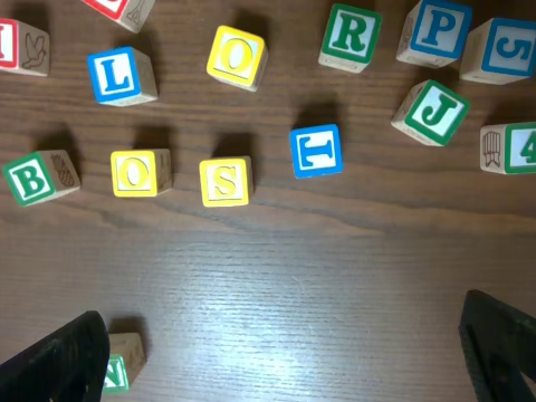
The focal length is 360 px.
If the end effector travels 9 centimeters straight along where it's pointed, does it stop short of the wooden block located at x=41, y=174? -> Yes.
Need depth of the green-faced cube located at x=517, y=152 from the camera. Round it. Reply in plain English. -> The green-faced cube located at x=517, y=152 sits about 22 centimeters away.
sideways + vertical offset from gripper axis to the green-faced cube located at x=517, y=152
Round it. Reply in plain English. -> 15 centimeters right and 1 centimeter up should do it.
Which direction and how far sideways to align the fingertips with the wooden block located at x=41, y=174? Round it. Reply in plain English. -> Looks like 15 centimeters left.
